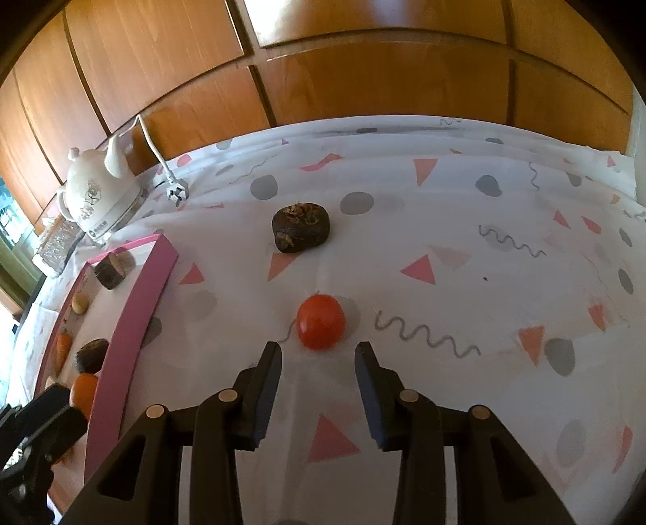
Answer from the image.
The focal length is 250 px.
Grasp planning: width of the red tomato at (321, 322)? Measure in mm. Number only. 27
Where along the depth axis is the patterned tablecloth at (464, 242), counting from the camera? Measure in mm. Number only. 164
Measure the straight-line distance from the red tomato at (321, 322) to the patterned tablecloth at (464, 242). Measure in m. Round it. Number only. 0.13
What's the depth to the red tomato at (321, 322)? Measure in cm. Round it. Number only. 13
